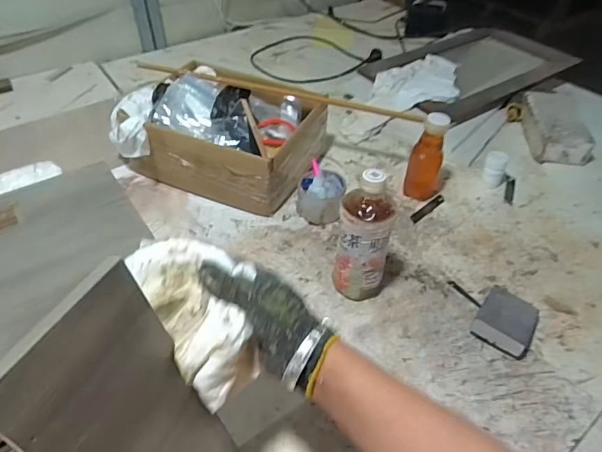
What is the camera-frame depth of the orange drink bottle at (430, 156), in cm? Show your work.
Edge pixels: (436, 112), (417, 200)
Physical size across the line of sight ~ 16.1 cm
Apparent size = sqrt((436 - 417)**2 + (200 - 112)**2) = 90 px
Focal length ~ 450 px
Distance from the camera = focal length * physical size / apparent size = 450 * 16.1 / 90 = 80.5 cm
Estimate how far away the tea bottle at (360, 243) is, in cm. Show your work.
Edge pixels: (378, 169), (349, 299)
Physical size across the line of sight ~ 18.2 cm
Apparent size = sqrt((378 - 349)**2 + (299 - 169)**2) = 133 px
Distance from the camera = focal length * physical size / apparent size = 450 * 18.2 / 133 = 61.6 cm
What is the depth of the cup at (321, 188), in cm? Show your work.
Edge pixels: (315, 159), (315, 225)
Physical size across the line of sight ~ 11.3 cm
Apparent size = 225 - 159 = 66 px
Distance from the camera = focal length * physical size / apparent size = 450 * 11.3 / 66 = 77.0 cm
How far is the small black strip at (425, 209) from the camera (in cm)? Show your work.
Edge pixels: (411, 221), (443, 196)
Physical size across the line of sight ~ 7.5 cm
Apparent size = sqrt((443 - 411)**2 + (221 - 196)**2) = 41 px
Distance from the camera = focal length * physical size / apparent size = 450 * 7.5 / 41 = 82.3 cm
